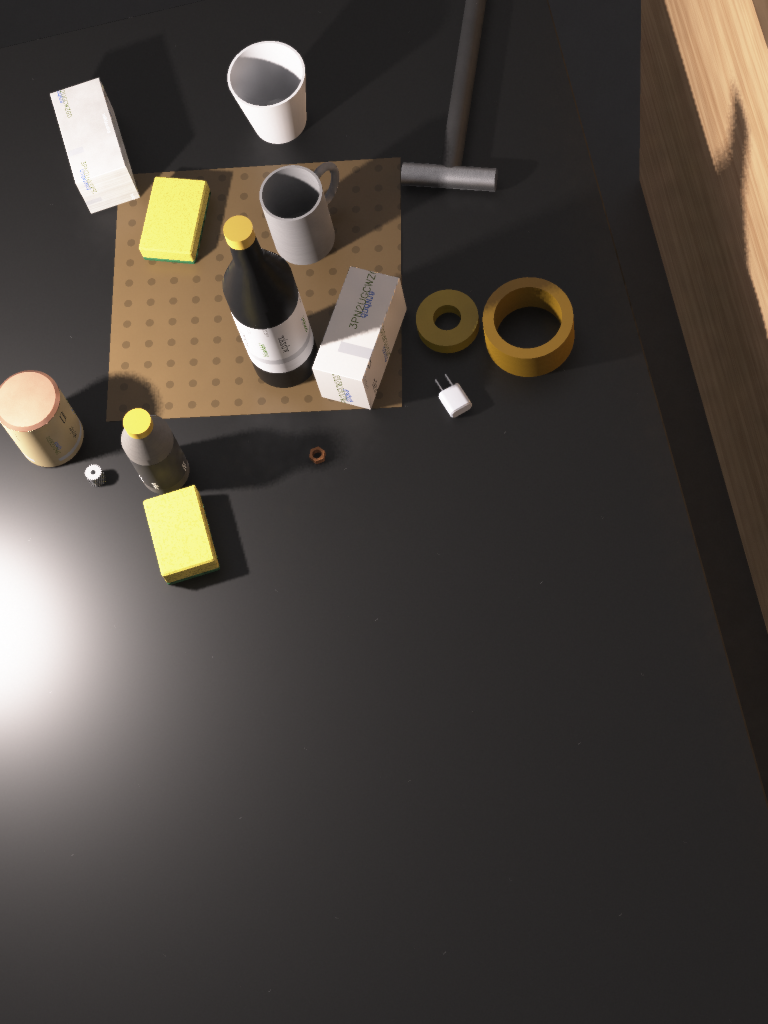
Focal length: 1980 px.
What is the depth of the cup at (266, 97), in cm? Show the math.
Actual size ≈ 11.6 cm
Edge pixels: (266, 41), (266, 140)
Size in the image = 140 − 41 = 99 px
Distance from the camera = focal length × actual size / size in the image = 1980 × 11.6 / 99 = 232.0 cm
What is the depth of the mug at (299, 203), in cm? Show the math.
Actual size ≈ 11.7 cm
Edge pixels: (299, 166), (299, 264)
Size in the image = 264 − 166 = 98 px
Distance from the camera = focal length × actual size / size in the image = 1980 × 11.7 / 98 = 236.4 cm
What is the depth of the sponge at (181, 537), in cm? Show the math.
Actual size ≈ 9.7 cm
Edge pixels: (170, 493), (192, 577)
Size in the image = √((192 − 170)² + (577 − 493)²) = 87 px
Distance from the camera = focal length × actual size / size in the image = 1980 × 9.7 / 87 = 220.8 cm
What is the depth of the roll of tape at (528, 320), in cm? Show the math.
Actual size ≈ 11.1 cm
Edge pixels: (528, 277), (528, 376)
Size in the image = 376 − 277 = 99 px
Distance from the camera = focal length × actual size / size in the image = 1980 × 11.1 / 99 = 222.0 cm
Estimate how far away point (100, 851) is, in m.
2.089
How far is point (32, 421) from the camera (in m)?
2.157
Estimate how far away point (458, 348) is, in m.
2.245
